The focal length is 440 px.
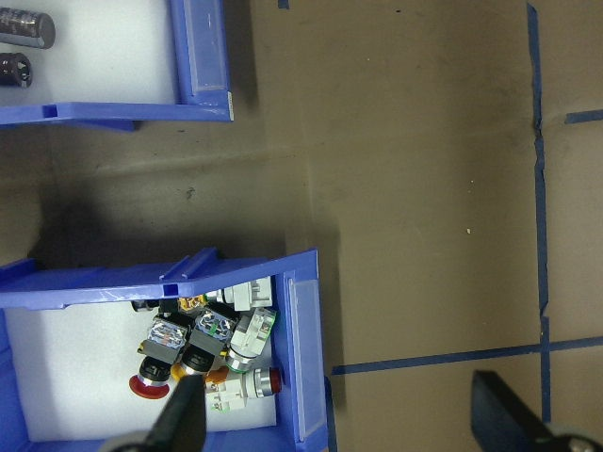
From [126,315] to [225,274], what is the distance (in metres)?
0.165

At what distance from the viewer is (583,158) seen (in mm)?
443

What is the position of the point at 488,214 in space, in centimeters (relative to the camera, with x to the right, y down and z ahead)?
(18.9, -1.1, 45.0)

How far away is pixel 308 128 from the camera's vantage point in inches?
17.21

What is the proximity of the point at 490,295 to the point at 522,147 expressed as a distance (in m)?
0.157

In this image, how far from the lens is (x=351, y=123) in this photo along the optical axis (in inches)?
17.20

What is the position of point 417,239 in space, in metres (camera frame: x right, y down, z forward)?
(0.117, 0.015, 0.454)

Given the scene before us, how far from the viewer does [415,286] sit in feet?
1.511

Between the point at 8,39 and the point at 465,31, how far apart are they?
0.426 metres

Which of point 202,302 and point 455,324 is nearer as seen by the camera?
point 202,302

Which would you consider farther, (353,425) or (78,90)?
(353,425)

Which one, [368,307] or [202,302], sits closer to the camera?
[202,302]

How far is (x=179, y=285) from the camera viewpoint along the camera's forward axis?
310mm

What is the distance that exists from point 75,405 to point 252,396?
193 mm

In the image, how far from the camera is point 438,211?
17.70 inches

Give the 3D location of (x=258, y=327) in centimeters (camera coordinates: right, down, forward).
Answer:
(-4.2, 9.1, 39.0)

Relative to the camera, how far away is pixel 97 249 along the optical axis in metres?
0.453

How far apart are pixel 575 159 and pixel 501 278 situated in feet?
0.464

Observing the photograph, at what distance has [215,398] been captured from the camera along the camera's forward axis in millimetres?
402

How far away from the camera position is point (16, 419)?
434 millimetres

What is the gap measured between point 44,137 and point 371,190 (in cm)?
33.4
